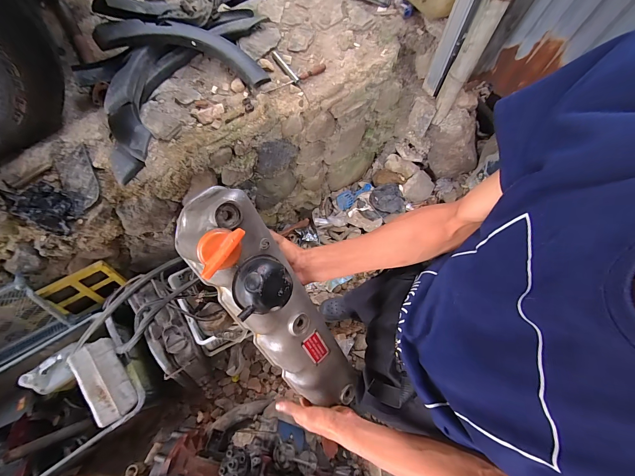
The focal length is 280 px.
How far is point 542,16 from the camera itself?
3.428 feet

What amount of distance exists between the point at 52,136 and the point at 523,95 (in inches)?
53.46

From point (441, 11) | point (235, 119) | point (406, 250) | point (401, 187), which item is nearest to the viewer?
point (406, 250)

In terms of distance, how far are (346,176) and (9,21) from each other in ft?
4.390

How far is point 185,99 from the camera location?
43.12 inches

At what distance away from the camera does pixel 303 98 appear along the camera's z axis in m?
1.167

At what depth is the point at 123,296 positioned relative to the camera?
3.321 feet

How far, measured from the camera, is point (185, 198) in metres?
1.130

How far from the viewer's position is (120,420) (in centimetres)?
93.6

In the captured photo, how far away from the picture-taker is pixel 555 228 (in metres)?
0.221

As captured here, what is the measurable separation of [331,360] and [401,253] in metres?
0.243

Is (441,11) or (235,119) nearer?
(235,119)

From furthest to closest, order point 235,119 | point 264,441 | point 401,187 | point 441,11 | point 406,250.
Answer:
point 401,187, point 441,11, point 235,119, point 264,441, point 406,250

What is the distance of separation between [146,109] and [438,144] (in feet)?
4.432

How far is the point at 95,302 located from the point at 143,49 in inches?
39.12

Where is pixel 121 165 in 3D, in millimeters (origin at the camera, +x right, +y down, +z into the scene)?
(-604, -223, 878)

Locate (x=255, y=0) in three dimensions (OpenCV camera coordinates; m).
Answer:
(-0.272, -1.051, 1.257)

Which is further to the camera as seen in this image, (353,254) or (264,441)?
(264,441)

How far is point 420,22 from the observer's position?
128.4 cm

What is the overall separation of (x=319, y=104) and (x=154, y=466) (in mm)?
1381

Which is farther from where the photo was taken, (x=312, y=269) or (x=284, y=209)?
(x=284, y=209)

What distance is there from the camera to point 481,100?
5.811 ft

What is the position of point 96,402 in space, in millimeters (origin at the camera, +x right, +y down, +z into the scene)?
(-717, 534, 924)
